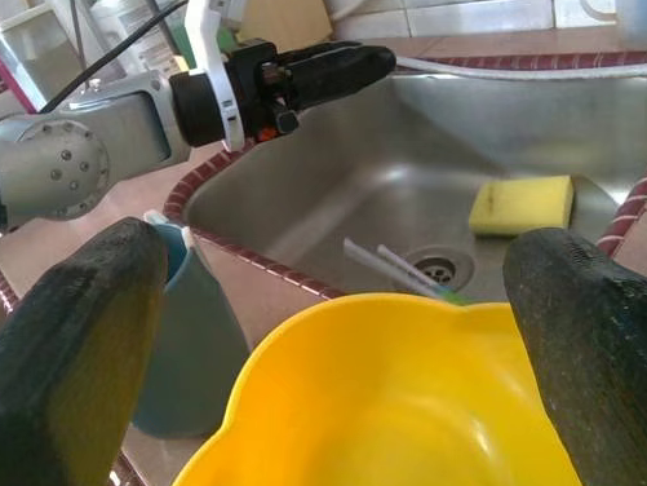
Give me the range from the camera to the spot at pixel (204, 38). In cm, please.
28.3 cm
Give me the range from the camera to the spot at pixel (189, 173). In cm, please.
56.2 cm
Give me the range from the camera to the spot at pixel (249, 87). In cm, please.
30.1 cm
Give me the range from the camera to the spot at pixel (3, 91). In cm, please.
98.1 cm
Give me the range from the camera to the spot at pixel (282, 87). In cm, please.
30.9 cm
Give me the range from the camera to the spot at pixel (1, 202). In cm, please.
24.5 cm
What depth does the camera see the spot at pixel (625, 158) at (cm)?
47.2 cm
